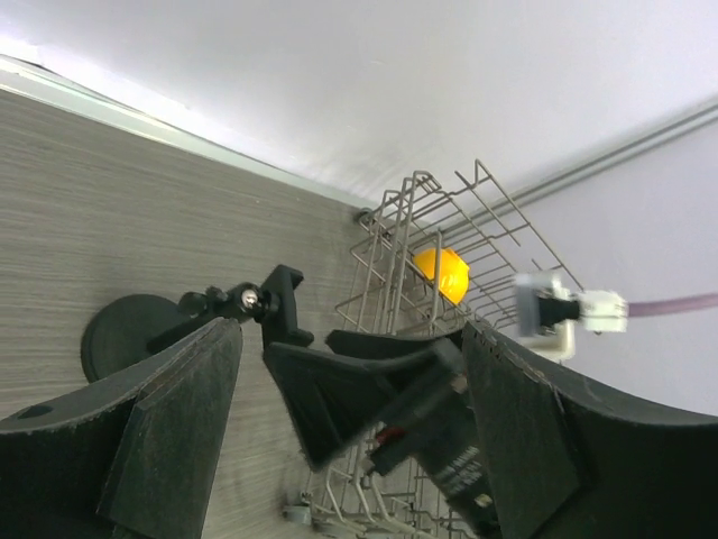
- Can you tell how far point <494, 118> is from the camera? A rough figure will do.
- Its depth is about 27 in.
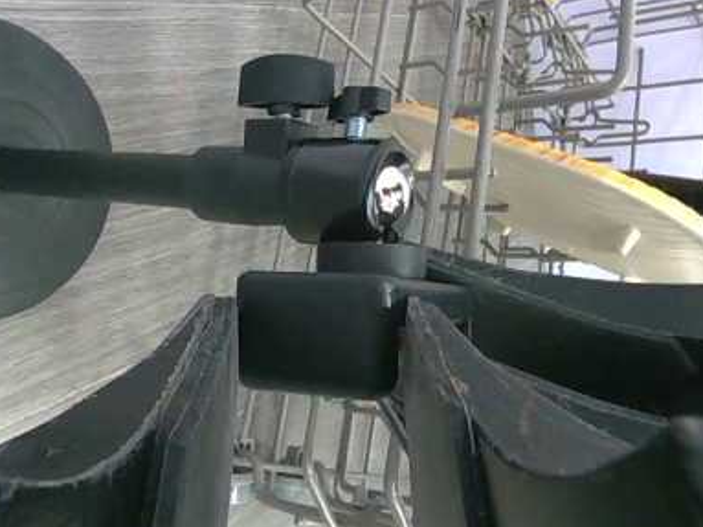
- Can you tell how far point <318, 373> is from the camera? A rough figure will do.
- Its depth is about 6 in.
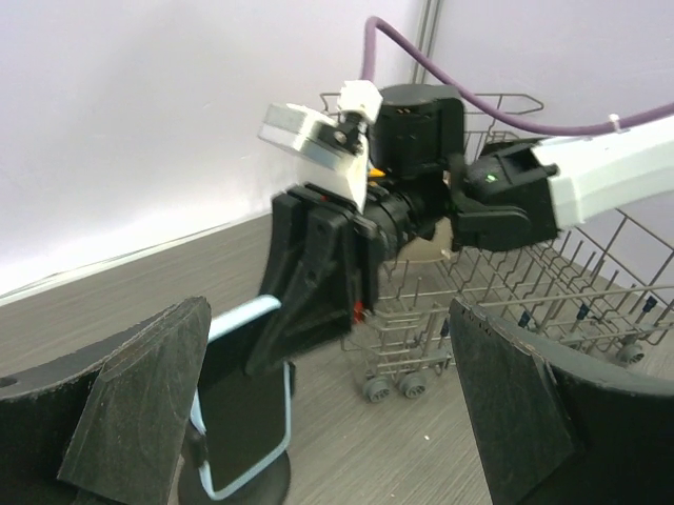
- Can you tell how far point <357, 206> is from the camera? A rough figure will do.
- Its depth is about 10 in.
